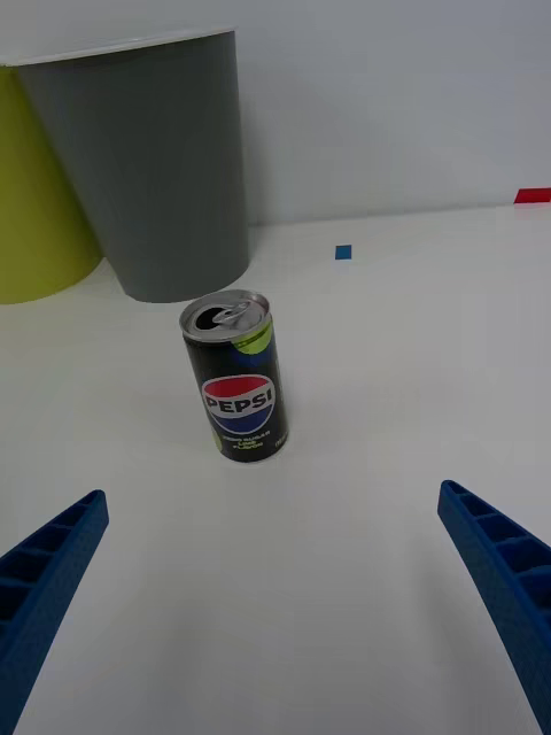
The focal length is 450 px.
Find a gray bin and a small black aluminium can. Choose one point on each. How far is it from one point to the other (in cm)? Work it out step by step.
Gray bin: at (157, 159), depth ≈ 38.6 cm
Small black aluminium can: at (232, 348), depth ≈ 23.9 cm
Gap across the image ≈ 18.7 cm
Depth gap = 38.6 − 23.9 = 14.7 cm
Total distance = √(gap across the image² + depth gap²) = √(18.7² + 14.7²) = 23.8 cm
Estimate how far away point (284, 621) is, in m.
0.218
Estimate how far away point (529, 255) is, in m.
0.468
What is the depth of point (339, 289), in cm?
46.2
